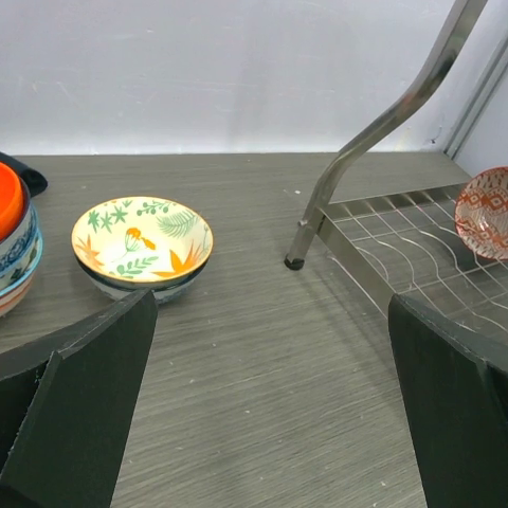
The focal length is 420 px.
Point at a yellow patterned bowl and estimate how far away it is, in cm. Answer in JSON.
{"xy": [140, 242], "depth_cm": 41.9}
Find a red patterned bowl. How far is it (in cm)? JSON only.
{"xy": [502, 205], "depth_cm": 55.1}
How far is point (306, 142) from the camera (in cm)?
72.3
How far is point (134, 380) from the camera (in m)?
0.130
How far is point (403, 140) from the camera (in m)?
0.822
